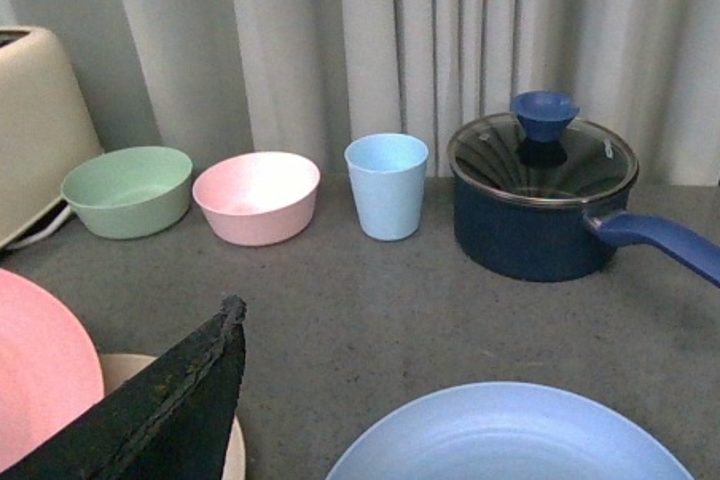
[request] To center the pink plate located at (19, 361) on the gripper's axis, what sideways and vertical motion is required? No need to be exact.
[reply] 0.28 m left, 0.22 m down.
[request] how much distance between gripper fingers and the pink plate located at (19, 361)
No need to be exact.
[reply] Approximately 0.41 m.
